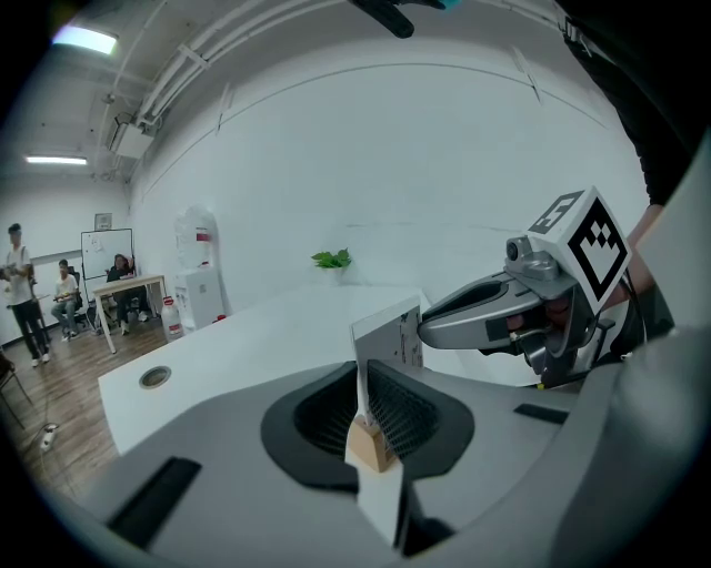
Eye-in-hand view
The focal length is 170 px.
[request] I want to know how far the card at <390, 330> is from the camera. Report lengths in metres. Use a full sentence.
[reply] Measured from the camera, the card at <390, 330> is 0.133 metres away.
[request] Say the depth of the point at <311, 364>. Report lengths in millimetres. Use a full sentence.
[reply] Looking through the camera, the point at <311, 364> is about 266 millimetres away.
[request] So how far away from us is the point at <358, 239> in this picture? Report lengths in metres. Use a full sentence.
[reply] The point at <358, 239> lies at roughly 0.817 metres from the camera.
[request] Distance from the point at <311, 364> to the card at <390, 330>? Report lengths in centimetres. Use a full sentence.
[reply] The 3D distance between the card at <390, 330> and the point at <311, 364> comes to 19.8 centimetres.
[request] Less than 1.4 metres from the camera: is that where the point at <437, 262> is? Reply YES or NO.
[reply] YES.
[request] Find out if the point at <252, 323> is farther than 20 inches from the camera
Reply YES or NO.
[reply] NO.
